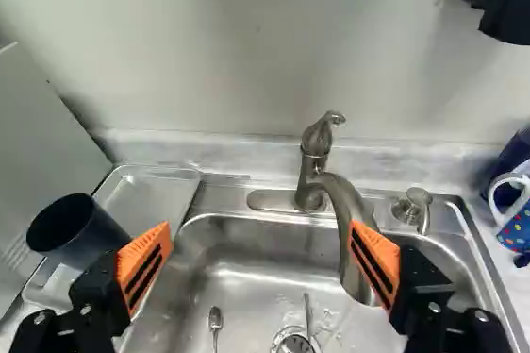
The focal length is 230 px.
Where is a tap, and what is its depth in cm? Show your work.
Location: (317, 182)
Opposite edges: (309, 126), (362, 302)
Size in the image = sqrt((362 - 309)**2 + (302 - 126)**2) = 184 px
True size ~ 23.3 cm
Distance = focal length * true size / size in the image = 230 * 23.3 / 184 = 29.1 cm
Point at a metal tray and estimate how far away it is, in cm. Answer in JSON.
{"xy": [142, 196], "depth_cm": 53.5}
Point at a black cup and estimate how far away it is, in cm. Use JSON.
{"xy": [89, 232], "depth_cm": 29.1}
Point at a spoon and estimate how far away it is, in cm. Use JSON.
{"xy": [216, 322], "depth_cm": 52.3}
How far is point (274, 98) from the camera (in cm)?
43.0
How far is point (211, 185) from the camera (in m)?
0.540
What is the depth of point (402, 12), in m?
0.301
